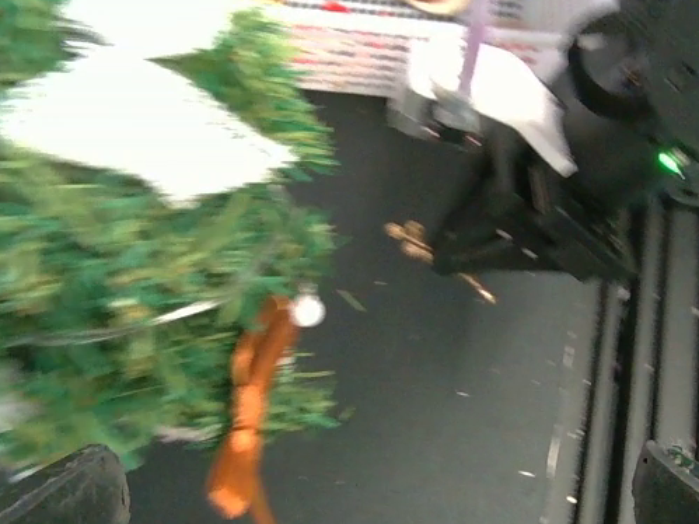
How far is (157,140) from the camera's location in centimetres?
14.1

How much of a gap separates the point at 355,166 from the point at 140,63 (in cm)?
30.8

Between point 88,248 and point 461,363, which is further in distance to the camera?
point 461,363

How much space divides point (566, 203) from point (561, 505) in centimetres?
19.6

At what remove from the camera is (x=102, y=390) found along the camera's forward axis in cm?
15.2

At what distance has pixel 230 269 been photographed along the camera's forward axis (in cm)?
15.8

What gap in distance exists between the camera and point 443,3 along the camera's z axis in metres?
0.519

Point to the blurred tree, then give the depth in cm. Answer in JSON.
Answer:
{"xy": [98, 285], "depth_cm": 13.4}

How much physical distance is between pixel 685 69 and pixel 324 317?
0.909ft

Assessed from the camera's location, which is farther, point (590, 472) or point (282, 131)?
point (590, 472)

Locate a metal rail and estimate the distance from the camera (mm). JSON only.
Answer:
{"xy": [659, 369], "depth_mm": 360}

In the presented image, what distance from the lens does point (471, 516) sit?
31.9 centimetres

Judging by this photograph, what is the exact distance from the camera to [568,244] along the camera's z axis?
0.798 feet

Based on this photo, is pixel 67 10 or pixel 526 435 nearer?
pixel 67 10

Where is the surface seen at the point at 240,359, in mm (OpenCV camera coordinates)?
(-34, 31, 175)

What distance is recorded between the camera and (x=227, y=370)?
17.6 centimetres

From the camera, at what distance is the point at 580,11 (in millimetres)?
468

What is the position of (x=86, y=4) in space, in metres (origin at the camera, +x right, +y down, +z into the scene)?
(-0.071, -0.069, 0.154)

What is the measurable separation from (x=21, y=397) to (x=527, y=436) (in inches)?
11.44
